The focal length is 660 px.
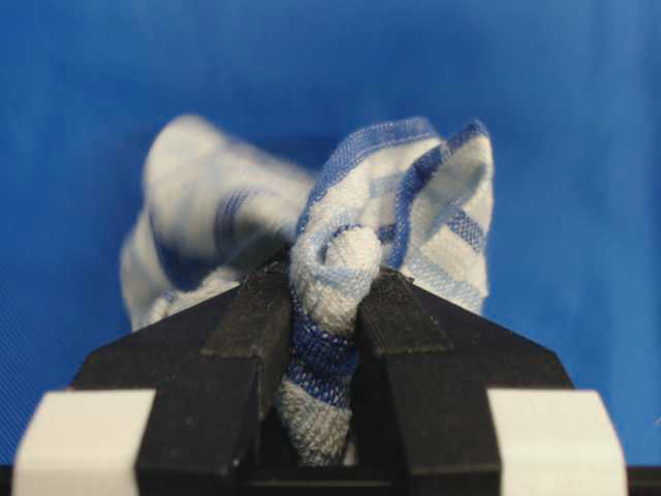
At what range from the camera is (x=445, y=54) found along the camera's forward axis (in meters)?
0.26

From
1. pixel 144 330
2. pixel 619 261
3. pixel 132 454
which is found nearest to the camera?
pixel 132 454

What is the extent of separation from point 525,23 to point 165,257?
6.58 inches

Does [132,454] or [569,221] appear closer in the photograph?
[132,454]

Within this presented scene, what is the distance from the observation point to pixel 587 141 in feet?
0.81

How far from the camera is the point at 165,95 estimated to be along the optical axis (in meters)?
0.26

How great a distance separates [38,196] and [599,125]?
0.21m

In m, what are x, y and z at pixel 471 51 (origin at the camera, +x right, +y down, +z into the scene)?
(0.060, -0.075, 0.258)

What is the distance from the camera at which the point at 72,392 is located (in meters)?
0.10

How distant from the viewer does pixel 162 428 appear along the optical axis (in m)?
0.09

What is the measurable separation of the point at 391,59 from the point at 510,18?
1.98 inches

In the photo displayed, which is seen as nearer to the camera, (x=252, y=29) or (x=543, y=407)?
(x=543, y=407)

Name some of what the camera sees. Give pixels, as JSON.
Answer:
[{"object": "towel", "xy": [341, 280]}]

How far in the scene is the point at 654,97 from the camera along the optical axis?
0.25 m

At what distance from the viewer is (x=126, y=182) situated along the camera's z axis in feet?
0.81

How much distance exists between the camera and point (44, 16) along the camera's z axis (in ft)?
0.85

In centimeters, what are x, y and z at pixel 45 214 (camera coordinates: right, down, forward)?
(-10.3, -1.1, 24.8)

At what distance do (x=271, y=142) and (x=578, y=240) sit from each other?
119mm
